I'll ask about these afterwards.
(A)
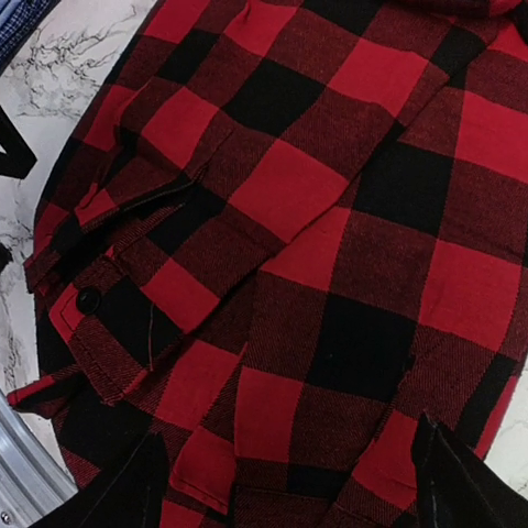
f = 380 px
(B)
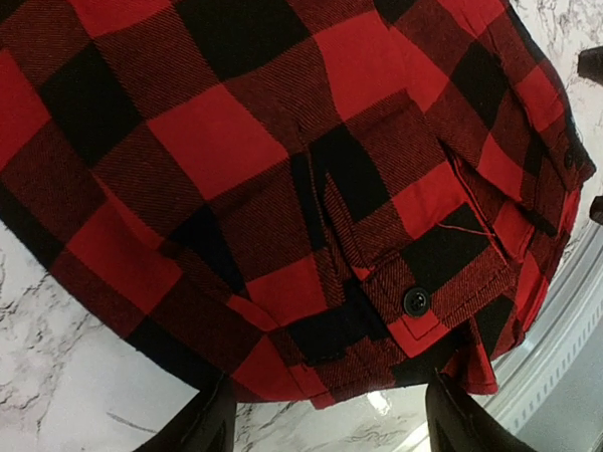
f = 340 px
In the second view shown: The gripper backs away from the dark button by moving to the left.
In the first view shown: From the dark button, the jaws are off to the right as seen in the photo.
